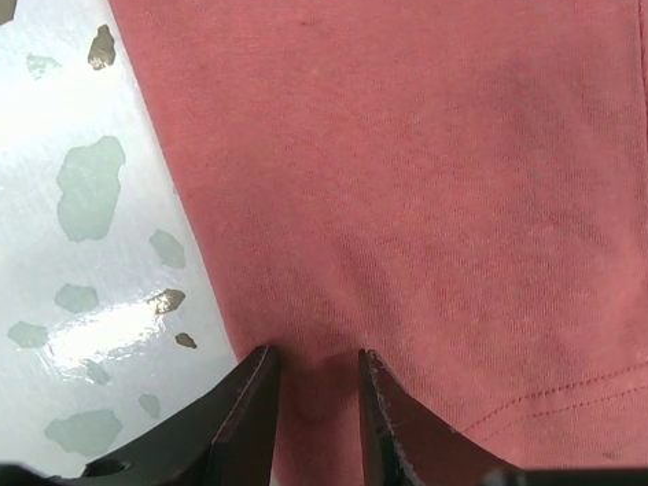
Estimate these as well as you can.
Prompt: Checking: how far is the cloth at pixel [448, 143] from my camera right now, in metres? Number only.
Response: 0.146

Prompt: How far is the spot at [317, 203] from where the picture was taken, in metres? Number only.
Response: 0.144

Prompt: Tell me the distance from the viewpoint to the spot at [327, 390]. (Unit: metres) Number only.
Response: 0.155

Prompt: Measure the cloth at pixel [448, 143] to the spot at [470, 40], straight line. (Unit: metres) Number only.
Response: 0.027

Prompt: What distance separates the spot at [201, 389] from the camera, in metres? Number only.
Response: 0.152

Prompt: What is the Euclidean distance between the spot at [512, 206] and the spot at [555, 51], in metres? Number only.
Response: 0.043

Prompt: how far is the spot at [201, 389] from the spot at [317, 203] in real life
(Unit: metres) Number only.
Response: 0.062

